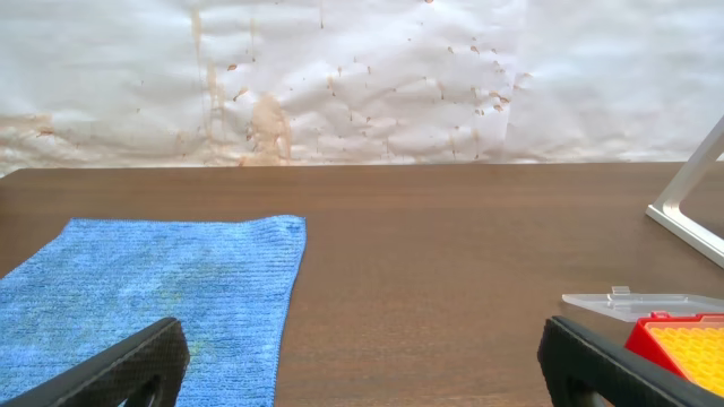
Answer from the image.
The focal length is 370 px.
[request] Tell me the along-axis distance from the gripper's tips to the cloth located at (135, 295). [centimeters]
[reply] Approx. 18.5 cm.
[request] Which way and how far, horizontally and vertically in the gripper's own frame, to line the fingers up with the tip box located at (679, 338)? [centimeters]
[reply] You'd move 20.3 cm right and 10.8 cm down.
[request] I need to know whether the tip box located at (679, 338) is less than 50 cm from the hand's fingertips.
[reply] Yep.
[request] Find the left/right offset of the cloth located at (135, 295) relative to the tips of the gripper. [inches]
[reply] Just about 8.6 in left.
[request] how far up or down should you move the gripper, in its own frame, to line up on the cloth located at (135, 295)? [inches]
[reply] It's 6.1 in down in the gripper's frame.
